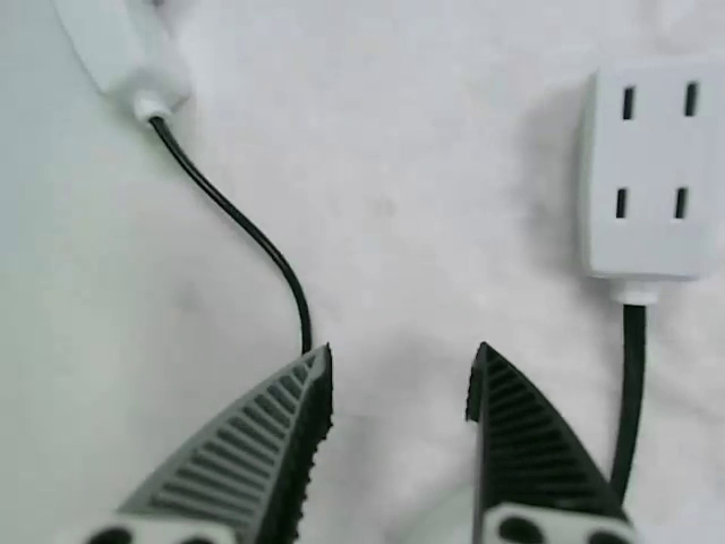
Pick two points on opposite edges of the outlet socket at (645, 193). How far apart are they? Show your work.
Physical size ≈ 5.4 cm
Endpoints: (638, 279), (658, 59)
Size in pixels = √((658 - 638)² + (279 - 59)²) = 221 px
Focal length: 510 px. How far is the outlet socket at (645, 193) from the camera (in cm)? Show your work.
Depth = focal length × physical size / size in pixels = 510 × 5.4 / 221 = 12.5 cm
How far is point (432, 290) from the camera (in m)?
0.15
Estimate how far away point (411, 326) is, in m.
0.16
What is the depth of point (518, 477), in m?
0.09
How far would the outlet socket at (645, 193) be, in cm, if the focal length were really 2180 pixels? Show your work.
Depth = focal length × physical size / size in pixels = 2180 × 5.4 / 221 = 53.3 cm
